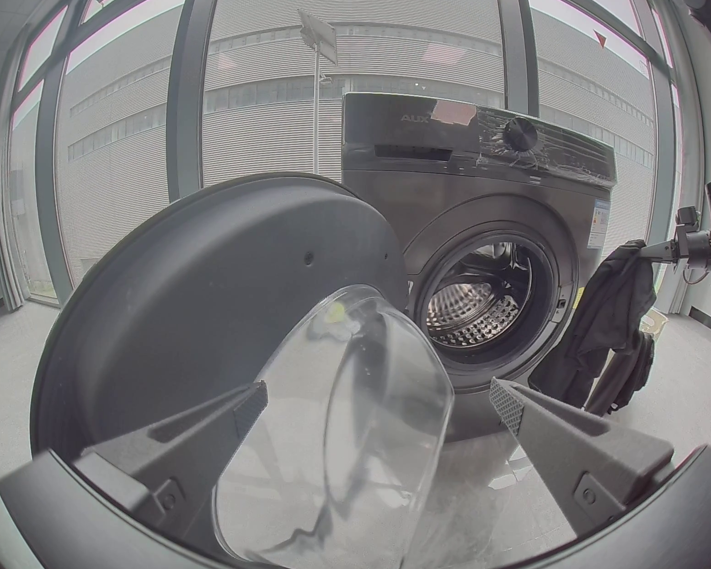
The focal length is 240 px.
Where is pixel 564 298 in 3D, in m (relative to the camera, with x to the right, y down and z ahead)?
(0.480, 0.043, 0.433)

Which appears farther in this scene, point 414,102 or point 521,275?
point 521,275

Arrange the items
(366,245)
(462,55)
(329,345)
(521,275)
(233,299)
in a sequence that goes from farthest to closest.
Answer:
(462,55) > (521,275) > (366,245) > (329,345) > (233,299)

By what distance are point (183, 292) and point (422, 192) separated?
1.153 ft

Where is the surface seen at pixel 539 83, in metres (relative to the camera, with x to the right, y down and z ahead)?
(0.832, -0.908, 0.664)

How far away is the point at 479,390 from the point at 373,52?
4.159ft

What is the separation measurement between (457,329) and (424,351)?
44.6 cm

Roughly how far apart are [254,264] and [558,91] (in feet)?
4.847

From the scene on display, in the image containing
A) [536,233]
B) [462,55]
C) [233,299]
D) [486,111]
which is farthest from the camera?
[462,55]

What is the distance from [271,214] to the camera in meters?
0.110

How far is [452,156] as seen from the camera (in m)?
0.320

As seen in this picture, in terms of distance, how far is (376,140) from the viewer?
31.1 centimetres

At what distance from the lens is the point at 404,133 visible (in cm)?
30.7

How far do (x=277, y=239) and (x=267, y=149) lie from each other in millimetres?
1014

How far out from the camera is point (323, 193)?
148mm

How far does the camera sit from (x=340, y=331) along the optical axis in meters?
0.187

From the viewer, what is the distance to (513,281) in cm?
53.2

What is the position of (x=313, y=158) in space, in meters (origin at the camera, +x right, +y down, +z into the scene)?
(-0.182, -0.518, 0.908)

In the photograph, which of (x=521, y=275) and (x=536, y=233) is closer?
(x=536, y=233)

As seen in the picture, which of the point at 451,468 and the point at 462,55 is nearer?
the point at 451,468

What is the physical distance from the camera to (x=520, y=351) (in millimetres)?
484

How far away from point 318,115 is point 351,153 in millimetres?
730

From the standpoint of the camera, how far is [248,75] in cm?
76.2
